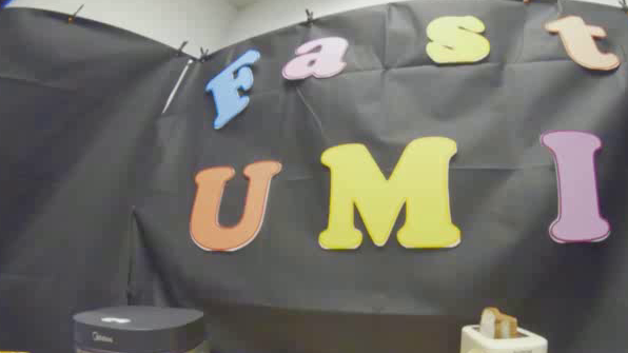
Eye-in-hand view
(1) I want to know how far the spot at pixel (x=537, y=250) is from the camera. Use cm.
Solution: 62.3 cm.
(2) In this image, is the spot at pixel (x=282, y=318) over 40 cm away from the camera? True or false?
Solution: True.
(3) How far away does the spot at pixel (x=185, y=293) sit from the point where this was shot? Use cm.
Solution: 95.8 cm.
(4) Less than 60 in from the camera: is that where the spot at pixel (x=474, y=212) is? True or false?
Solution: True.
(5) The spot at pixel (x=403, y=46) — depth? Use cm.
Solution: 103.5 cm.
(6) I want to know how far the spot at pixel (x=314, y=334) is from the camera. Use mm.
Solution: 761 mm.
